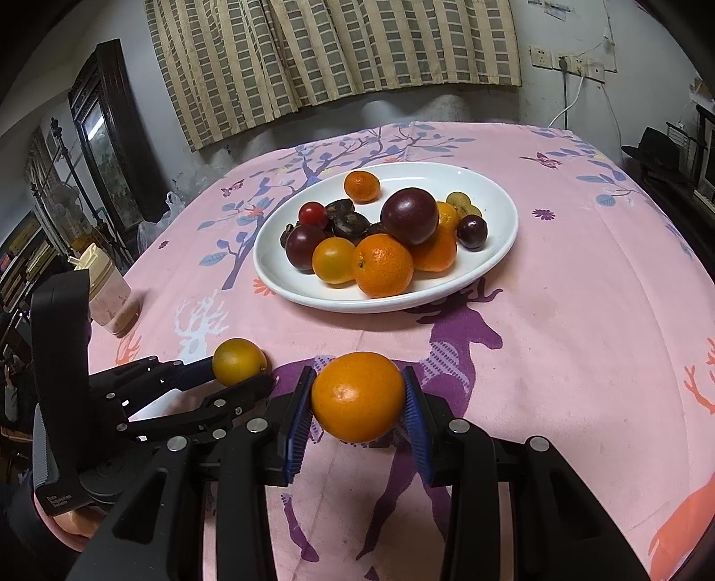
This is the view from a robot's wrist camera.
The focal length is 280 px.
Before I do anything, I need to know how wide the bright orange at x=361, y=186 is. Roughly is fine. It's about 4 cm across.
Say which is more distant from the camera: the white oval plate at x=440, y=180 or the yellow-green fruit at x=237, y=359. I'd go with the white oval plate.
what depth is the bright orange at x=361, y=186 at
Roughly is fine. Approximately 30 cm.
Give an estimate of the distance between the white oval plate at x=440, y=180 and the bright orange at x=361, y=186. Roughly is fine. My estimate is 10 cm.
